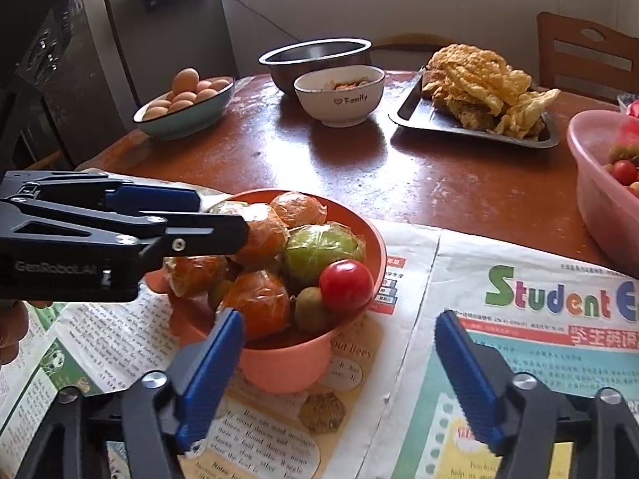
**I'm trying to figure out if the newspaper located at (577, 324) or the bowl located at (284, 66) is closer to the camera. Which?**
the newspaper

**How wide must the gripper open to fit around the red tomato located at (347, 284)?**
1.1 in

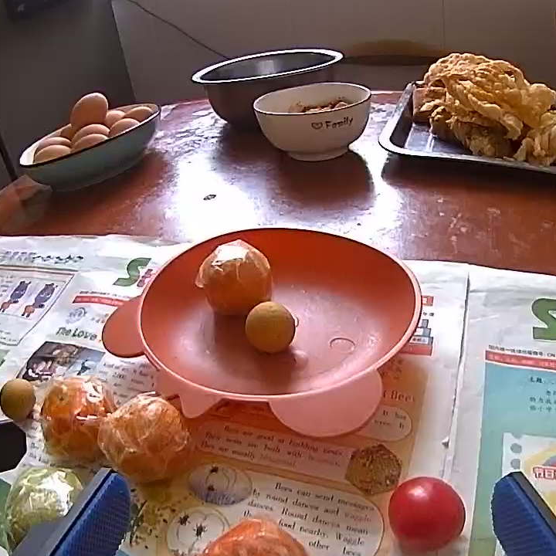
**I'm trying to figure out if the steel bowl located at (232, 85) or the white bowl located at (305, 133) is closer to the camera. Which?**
the white bowl

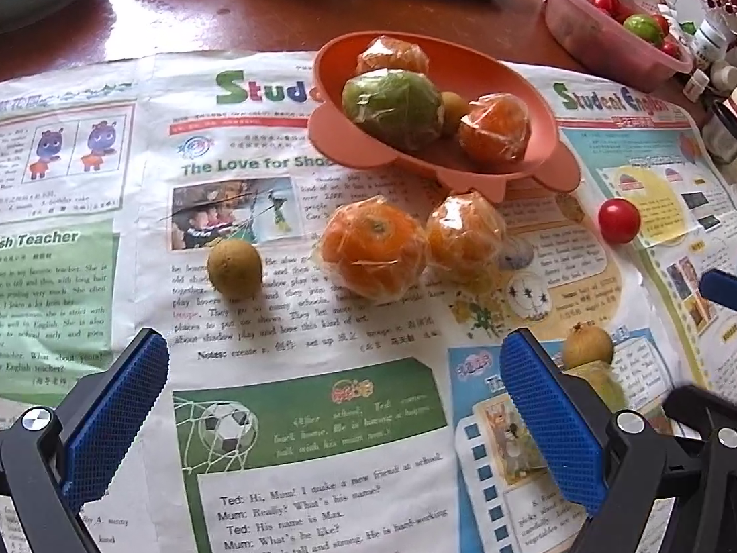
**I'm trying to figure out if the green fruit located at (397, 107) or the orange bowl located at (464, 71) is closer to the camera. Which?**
the green fruit

